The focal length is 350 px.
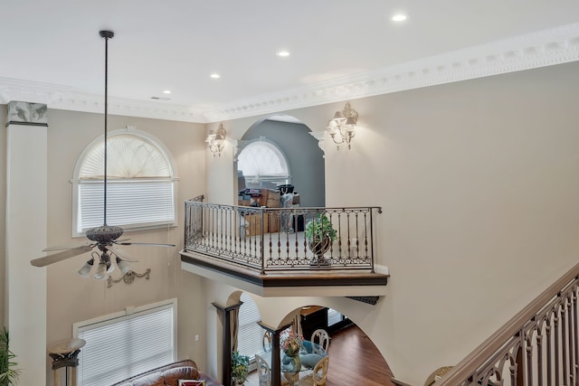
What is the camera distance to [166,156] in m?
6.62

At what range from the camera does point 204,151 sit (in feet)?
23.7

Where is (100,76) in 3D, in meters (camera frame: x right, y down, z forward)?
(-2.44, -1.51, 4.51)

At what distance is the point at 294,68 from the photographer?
426 centimetres

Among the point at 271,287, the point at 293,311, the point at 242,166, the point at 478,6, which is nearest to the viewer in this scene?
the point at 478,6

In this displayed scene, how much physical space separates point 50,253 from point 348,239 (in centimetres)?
432

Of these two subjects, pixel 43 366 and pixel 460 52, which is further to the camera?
pixel 43 366

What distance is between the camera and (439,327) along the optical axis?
4059mm

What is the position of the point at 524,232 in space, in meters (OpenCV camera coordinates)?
(2.35, 0.40, 3.49)

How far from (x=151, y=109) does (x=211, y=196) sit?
6.54 ft

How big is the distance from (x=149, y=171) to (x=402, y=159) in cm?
450

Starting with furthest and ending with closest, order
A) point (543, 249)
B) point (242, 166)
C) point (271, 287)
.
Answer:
point (242, 166) > point (271, 287) > point (543, 249)

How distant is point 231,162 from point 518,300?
494 cm

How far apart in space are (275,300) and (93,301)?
3026mm

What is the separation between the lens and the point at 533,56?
11.1 feet

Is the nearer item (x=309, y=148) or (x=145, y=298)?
(x=145, y=298)

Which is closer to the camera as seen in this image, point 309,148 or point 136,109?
point 136,109

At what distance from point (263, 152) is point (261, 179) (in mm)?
661

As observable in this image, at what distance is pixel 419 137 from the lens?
4.20 meters

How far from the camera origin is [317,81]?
4844mm

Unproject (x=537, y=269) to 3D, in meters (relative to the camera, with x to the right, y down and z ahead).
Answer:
(2.42, 0.75, 3.40)

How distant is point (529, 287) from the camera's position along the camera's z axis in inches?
136

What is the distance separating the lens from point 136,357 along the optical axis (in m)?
6.29
